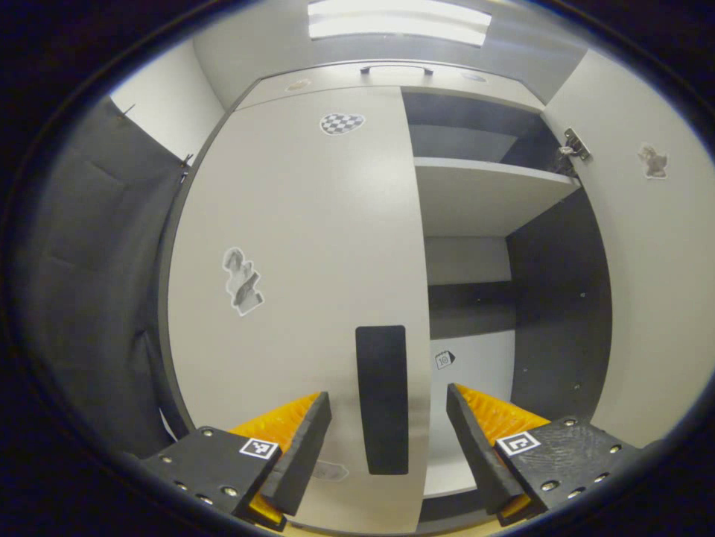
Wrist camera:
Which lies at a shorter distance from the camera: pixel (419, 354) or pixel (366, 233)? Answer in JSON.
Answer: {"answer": "pixel (419, 354)"}
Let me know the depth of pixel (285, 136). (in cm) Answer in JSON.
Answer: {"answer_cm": 22.8}
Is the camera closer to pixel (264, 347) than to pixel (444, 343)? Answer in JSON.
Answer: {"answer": true}
